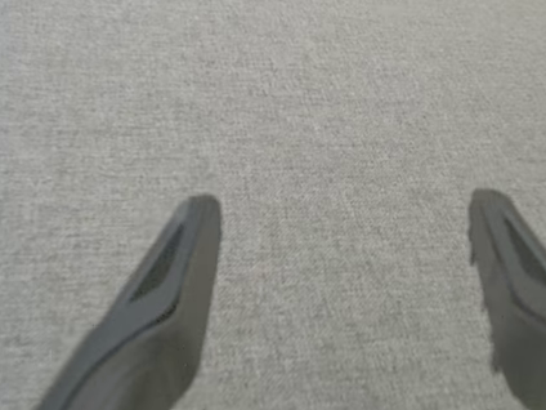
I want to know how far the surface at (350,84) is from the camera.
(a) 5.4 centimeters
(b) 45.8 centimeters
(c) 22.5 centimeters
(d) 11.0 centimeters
(c) 22.5 centimeters
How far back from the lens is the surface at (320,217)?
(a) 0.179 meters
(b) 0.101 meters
(a) 0.179 meters
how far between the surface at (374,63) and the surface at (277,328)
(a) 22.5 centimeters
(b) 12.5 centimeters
(b) 12.5 centimeters
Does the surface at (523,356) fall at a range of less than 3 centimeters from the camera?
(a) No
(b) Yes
(a) No
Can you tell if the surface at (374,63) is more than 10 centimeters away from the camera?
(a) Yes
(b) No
(a) Yes
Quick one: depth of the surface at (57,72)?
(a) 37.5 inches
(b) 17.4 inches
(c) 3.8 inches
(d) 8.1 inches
(d) 8.1 inches
